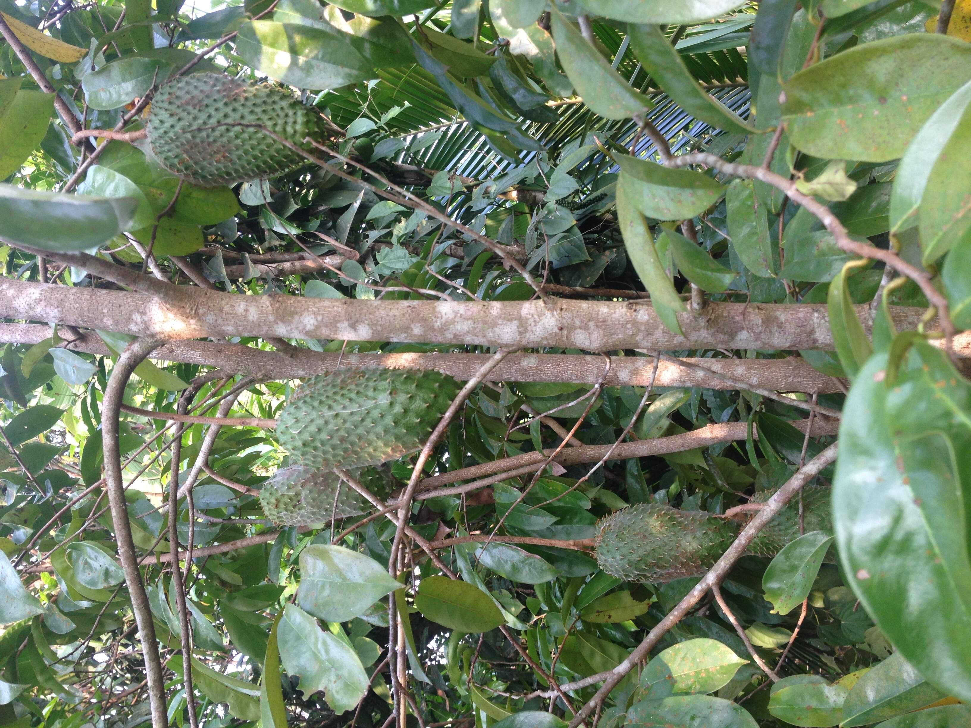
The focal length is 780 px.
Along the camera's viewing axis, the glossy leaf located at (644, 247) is 25.6 in out.
